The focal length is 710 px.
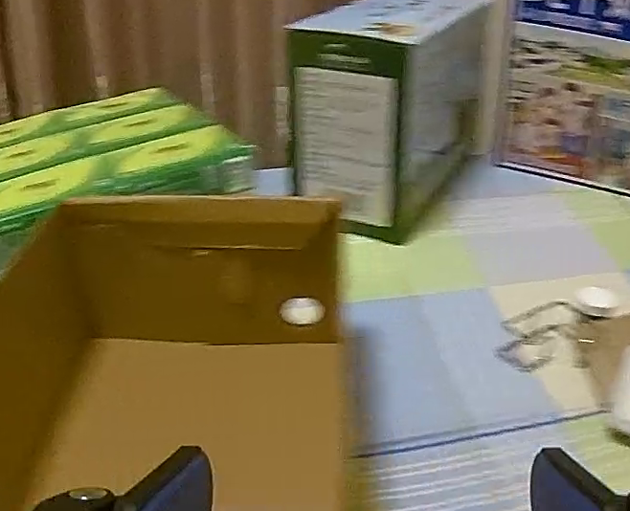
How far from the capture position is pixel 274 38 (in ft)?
5.083

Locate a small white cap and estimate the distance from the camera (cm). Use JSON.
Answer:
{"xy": [599, 300], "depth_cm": 55.8}

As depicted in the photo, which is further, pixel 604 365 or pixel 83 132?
pixel 83 132

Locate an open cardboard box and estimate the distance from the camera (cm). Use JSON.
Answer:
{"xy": [164, 367], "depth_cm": 53.9}

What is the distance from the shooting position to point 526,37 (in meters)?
0.766

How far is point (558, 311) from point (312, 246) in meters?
0.238

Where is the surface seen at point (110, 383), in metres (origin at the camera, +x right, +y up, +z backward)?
(-0.156, -0.095, -0.522)

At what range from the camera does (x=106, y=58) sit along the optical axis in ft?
4.952

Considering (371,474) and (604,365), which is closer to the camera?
(371,474)

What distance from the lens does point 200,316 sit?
55.0 centimetres

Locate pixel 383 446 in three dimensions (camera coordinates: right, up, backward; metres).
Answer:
(0.045, -0.129, -0.471)

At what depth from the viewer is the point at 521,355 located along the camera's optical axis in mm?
549

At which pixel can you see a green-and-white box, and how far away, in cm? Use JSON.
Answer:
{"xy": [382, 108], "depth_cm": 63.5}

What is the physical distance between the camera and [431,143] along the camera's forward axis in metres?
0.713

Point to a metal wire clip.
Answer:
(532, 337)

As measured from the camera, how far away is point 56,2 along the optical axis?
55.80 inches

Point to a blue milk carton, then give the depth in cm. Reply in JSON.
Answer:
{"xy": [602, 70], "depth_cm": 73.9}

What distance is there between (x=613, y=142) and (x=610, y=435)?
1.386 feet

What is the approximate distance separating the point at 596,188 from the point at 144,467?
0.614m

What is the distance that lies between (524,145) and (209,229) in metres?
0.470

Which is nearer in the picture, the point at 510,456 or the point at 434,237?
the point at 510,456

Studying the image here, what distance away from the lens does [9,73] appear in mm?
1473
